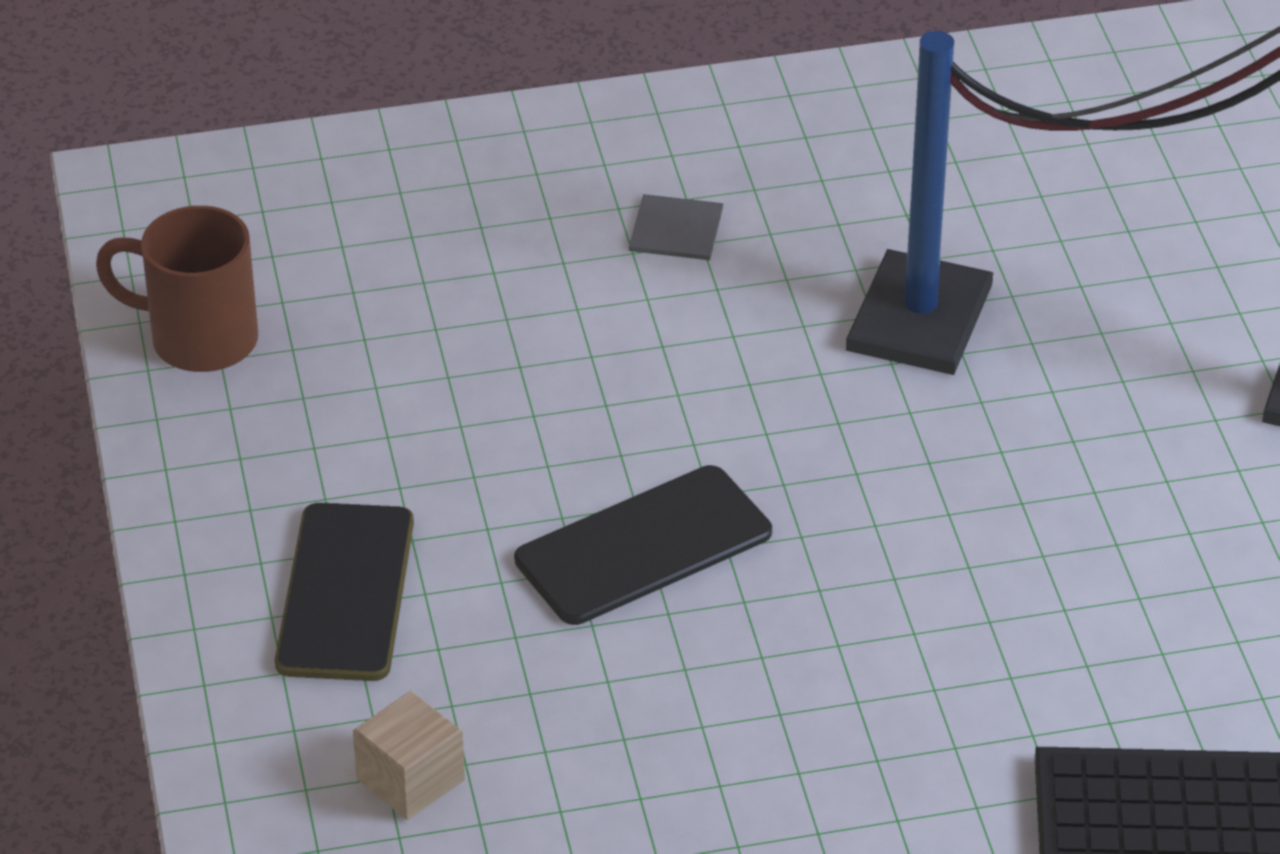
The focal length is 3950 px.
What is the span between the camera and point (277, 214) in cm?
270.3

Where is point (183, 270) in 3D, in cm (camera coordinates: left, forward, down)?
(30.1, 261.2, -10.3)

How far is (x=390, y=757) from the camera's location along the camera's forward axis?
2.284m

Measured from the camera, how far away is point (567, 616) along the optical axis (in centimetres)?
241.7

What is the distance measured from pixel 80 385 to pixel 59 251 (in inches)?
7.21

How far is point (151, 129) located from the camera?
3.730 meters

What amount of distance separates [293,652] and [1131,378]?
58.7 cm

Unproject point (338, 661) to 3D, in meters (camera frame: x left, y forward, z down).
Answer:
(0.182, 2.389, 0.142)

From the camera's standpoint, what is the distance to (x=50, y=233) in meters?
3.621

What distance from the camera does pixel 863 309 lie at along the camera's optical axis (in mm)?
2609

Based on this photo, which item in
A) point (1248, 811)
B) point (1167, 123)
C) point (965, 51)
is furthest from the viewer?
point (965, 51)

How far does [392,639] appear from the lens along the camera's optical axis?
7.885 ft

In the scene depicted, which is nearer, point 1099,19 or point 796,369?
point 796,369

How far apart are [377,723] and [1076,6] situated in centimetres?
176.5

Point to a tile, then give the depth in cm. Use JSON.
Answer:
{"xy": [676, 227], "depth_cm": 268.6}

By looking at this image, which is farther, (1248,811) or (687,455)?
(687,455)

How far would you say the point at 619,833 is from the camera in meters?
2.301

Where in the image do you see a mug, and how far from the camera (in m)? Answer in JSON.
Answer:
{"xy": [192, 286], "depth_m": 2.537}

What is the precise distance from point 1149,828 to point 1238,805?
0.184 ft
